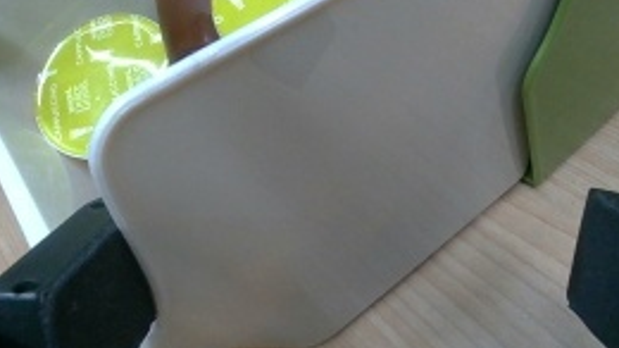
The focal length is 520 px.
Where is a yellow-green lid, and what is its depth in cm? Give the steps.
Location: (108, 56)
Opposite edges: (43, 134), (145, 17)
Size in pixels = sqrt((145 - 43)^2 + (134 - 17)^2) = 155 px
True size ≈ 5.2 cm
Depth = focal length * true size / size in pixels = 520 * 5.2 / 155 = 17.4 cm
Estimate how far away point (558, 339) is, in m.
0.153
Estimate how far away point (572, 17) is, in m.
0.125
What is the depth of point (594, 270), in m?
0.089
